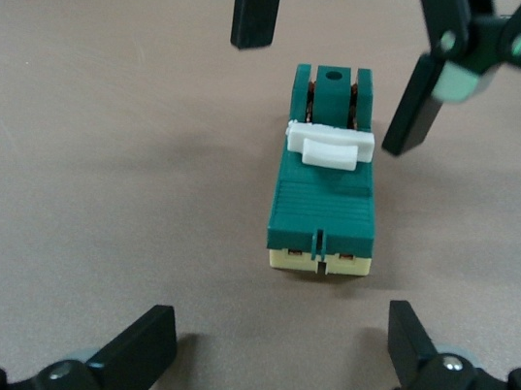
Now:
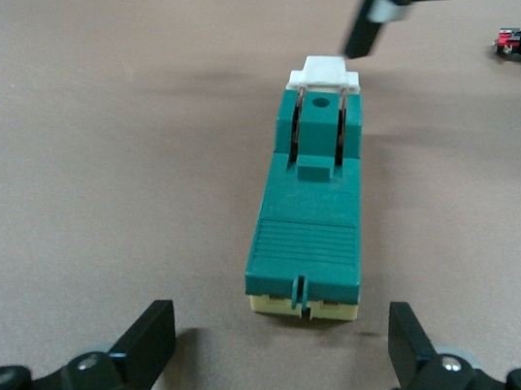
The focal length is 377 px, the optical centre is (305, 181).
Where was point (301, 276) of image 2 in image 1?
[320, 230]
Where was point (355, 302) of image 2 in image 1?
[369, 255]
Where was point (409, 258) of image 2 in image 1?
[417, 222]
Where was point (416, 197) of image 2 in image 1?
[422, 168]
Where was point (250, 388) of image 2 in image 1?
[272, 333]
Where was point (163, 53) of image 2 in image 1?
[172, 34]
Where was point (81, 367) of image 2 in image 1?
on the gripper
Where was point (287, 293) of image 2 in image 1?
[307, 246]
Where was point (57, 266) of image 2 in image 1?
[83, 226]
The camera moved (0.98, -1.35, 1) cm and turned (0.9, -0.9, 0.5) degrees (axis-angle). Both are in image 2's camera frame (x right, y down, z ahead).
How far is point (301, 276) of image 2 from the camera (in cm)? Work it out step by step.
Same point in image 1: (320, 230)
Lens distortion: small
Corrected for the turn = (320, 230) rotated by (-0.9, 0.9, -0.5) degrees = (326, 236)
Parallax in y = 236 - 276 = -40 px
Pixels from centre = 236 - 181 = 55 px
Depth = (focal length * move down - pixels from centre * move ahead) / parallax = (377 * (-1.35) - 55 * 1) / (-40) = (-508.95 - 55) / (-40) = -563.95 / (-40) = 14.1 cm
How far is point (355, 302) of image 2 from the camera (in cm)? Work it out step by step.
Same point in image 1: (369, 255)
Lens distortion: small
Corrected for the turn = (369, 255) rotated by (-0.9, 0.9, -0.5) degrees = (376, 261)
Parallax in y = 261 - 302 = -41 px
Pixels from centre = 261 - 181 = 80 px
Depth = (focal length * move down - pixels from centre * move ahead) / parallax = (377 * (-1.35) - 80 * 1) / (-41) = (-508.95 - 80) / (-41) = -588.95 / (-41) = 14.4 cm
